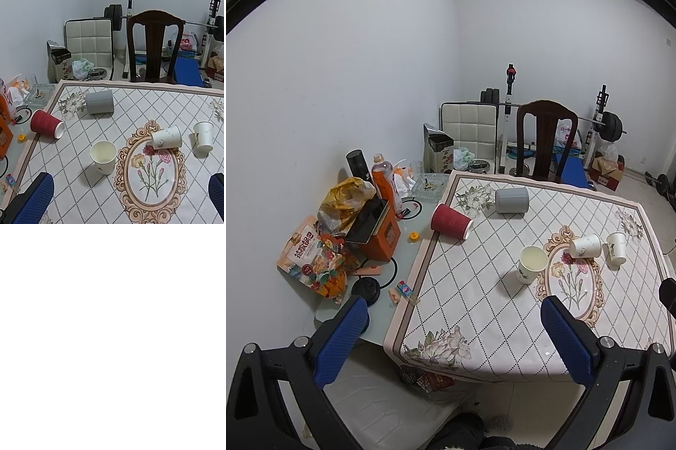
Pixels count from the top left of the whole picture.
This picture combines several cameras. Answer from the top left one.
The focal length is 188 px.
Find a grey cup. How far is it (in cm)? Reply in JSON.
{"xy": [99, 103], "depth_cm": 68.1}
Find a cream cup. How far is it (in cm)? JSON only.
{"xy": [103, 156], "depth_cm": 52.4}
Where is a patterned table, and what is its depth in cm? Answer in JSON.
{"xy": [162, 218], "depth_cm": 45.6}
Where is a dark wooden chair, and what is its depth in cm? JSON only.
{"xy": [155, 45], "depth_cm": 133.8}
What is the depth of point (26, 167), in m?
0.550
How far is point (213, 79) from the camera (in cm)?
225.7
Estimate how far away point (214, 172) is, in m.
0.552
